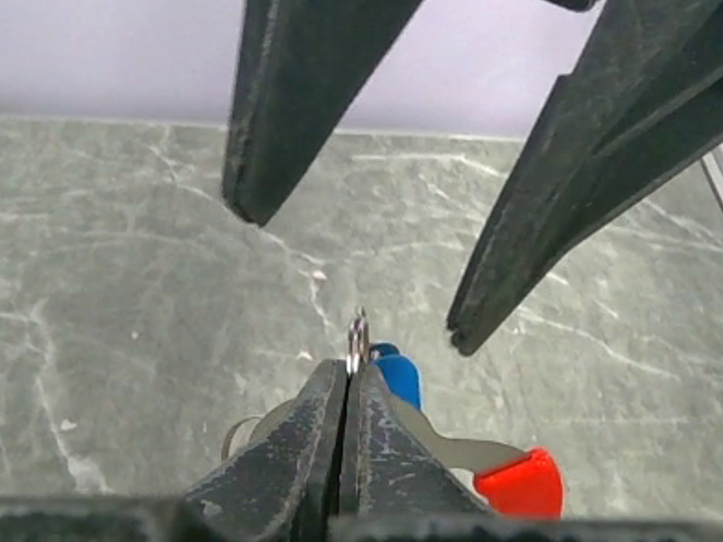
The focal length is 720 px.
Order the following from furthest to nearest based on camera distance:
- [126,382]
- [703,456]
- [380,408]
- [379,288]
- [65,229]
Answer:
[65,229], [379,288], [126,382], [703,456], [380,408]

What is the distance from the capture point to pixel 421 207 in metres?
0.59

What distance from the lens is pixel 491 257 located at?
0.12m

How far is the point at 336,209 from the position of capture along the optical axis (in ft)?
1.92

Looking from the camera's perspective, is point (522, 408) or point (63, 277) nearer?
point (522, 408)

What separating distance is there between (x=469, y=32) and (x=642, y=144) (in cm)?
55.7

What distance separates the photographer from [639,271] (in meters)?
0.53

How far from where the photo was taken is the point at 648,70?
0.10m

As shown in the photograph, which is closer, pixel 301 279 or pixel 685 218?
pixel 301 279

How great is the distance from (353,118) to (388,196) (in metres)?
0.16

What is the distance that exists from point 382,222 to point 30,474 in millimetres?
304

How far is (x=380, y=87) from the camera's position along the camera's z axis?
0.70m

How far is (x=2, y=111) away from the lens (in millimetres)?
763

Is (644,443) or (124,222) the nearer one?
(644,443)

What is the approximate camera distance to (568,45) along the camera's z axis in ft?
2.15

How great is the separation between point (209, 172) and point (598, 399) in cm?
36.9

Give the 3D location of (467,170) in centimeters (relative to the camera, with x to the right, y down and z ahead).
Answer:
(9.2, -8.6, 62.5)

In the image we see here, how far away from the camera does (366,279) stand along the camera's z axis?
521 mm

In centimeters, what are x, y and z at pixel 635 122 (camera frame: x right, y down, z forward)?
(4.3, -2.3, 11.2)

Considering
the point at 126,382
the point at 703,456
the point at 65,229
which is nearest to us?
the point at 703,456

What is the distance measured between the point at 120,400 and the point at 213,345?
0.07m

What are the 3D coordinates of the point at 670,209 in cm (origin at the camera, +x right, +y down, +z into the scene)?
(25.2, -5.0, 58.2)

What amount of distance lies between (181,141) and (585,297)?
1.252 feet
